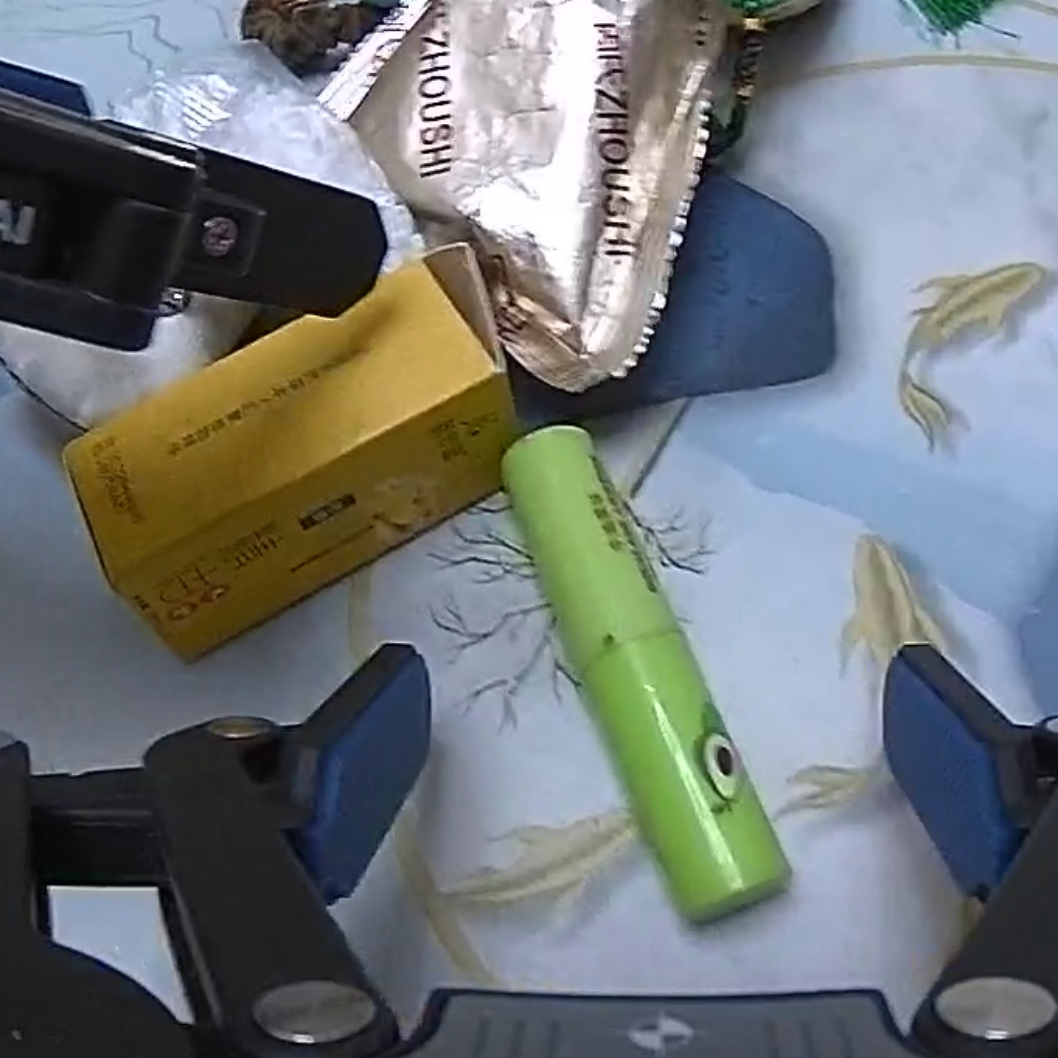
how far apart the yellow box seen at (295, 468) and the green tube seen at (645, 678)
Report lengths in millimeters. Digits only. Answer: 61
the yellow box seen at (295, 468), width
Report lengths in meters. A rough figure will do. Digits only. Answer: 0.04
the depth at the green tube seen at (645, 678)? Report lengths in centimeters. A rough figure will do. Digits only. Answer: 16
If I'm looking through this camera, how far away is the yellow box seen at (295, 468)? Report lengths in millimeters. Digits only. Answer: 170
